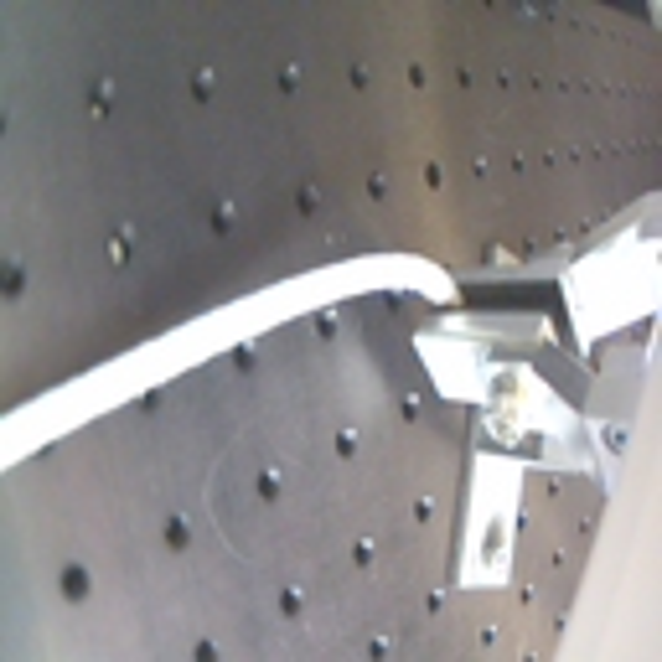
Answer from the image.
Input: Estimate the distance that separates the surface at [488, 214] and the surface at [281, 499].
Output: About 10.6 cm
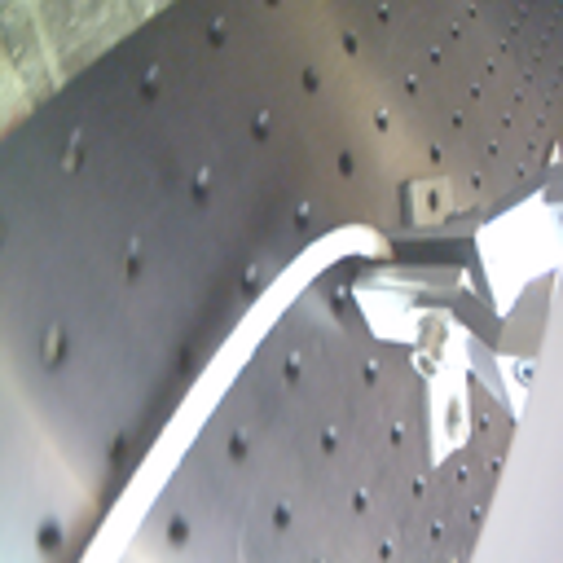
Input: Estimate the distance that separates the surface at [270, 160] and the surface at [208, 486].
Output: About 7.3 cm
